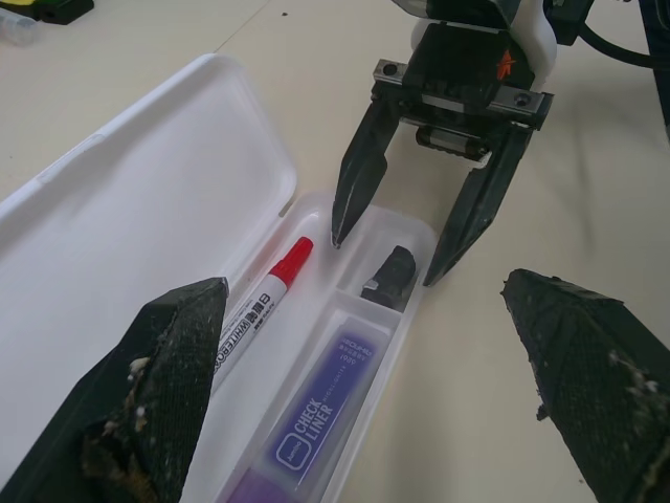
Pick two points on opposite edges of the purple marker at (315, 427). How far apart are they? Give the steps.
Real size: about 2.8 cm
Edges: (287, 407), (342, 446)
Size in the image = sqrt((342 - 287)^2 + (446 - 407)^2) = 67 px
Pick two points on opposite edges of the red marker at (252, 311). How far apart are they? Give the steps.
Real size: about 1.3 cm
Edges: (243, 304), (265, 320)
Size in the image = sqrt((265 - 243)^2 + (320 - 304)^2) = 27 px
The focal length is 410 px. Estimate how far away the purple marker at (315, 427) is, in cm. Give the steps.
Depth = focal length * real size / size in the image = 410 * 2.8 / 67 = 17.1 cm
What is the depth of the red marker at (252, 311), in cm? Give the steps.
Depth = focal length * real size / size in the image = 410 * 1.3 / 27 = 19.7 cm
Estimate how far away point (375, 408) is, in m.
0.185
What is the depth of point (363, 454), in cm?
17.4
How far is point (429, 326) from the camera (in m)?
0.209
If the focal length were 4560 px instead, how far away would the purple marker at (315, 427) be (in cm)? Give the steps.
Depth = focal length * real size / size in the image = 4560 * 2.8 / 67 = 190.6 cm
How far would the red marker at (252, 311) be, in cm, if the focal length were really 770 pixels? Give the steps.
Depth = focal length * real size / size in the image = 770 * 1.3 / 27 = 37.1 cm
